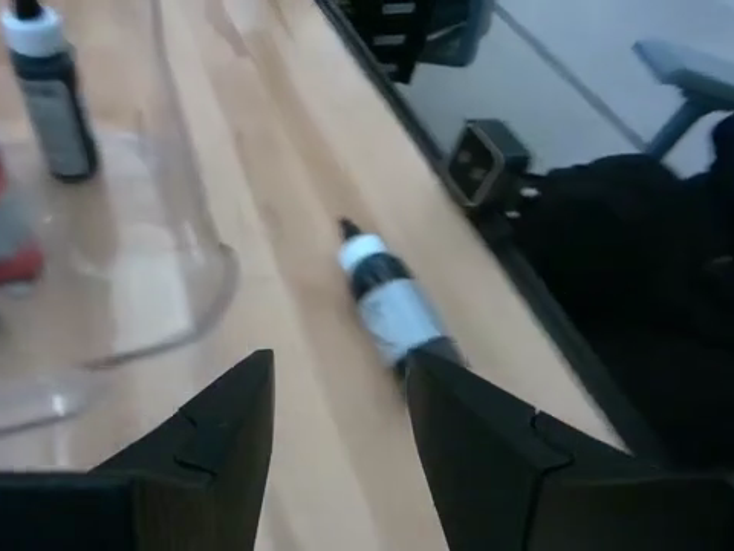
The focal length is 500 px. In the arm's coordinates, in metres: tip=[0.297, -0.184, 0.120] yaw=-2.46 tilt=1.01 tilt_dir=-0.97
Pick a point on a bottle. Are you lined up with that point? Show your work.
Bottle: pixel (42, 58)
Going straight down, the gripper lands at: (283, 511)
Offset right in the image ≈ -0.140 m
Offset up in the image ≈ 0.195 m
Image right, in the arm's axes = (cos(yaw), sin(yaw)) = (cos(-2.46), sin(-2.46)) = (-0.777, -0.630)
Image up, in the arm's axes = (-sin(yaw), cos(yaw)) = (0.630, -0.777)
Move = offset right · image right + offset up · image up = -0.140 · (-0.777, -0.630) + 0.195 · (0.630, -0.777) = (0.232, -0.063) m
Target = tip + move = (0.297, -0.184) + (0.232, -0.063) = (0.529, -0.247) m
Length of the move = √(0.232² + (-0.063)²) = 0.240 m
Lined up (within 0.02 m)? 0.240 ≥ 0.02, so no
